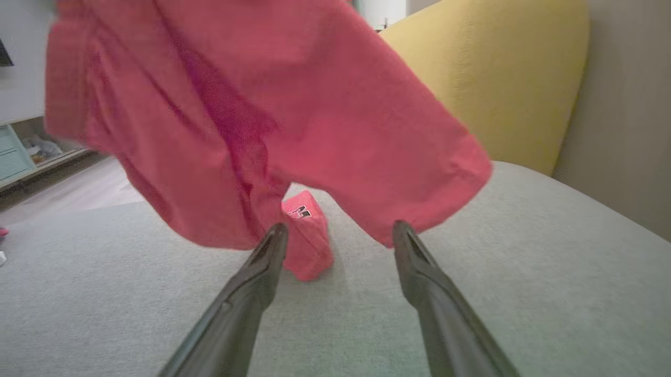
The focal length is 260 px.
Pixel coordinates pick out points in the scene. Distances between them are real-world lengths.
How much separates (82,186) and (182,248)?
7.225 feet

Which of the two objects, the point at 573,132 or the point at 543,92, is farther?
the point at 573,132

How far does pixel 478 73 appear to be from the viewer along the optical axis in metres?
0.514

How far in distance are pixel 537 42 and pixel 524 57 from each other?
34 mm

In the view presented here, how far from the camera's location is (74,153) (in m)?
2.046

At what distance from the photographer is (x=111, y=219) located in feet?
1.283

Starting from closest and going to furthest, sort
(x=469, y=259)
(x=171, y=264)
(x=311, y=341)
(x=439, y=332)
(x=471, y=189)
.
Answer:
(x=439, y=332)
(x=471, y=189)
(x=311, y=341)
(x=469, y=259)
(x=171, y=264)

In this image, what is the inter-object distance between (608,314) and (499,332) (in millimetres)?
89

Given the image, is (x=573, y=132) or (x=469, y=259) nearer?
(x=469, y=259)

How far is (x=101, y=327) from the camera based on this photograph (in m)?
0.209

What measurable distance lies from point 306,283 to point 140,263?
191mm

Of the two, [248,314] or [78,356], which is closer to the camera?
[248,314]

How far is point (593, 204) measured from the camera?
0.318 metres

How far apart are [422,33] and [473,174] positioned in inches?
26.31

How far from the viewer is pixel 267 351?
18.3 centimetres

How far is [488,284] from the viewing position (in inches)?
8.46

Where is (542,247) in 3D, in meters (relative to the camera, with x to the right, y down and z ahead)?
(0.201, 0.037, 0.246)

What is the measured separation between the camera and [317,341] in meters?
0.186

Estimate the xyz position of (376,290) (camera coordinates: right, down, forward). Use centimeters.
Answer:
(3.4, 6.9, 21.9)

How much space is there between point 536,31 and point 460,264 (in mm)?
540

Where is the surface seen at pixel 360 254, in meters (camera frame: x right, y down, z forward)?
(0.024, 0.045, 0.255)

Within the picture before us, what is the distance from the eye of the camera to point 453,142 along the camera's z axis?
0.151m

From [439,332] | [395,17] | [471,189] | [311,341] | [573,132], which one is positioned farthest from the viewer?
[395,17]
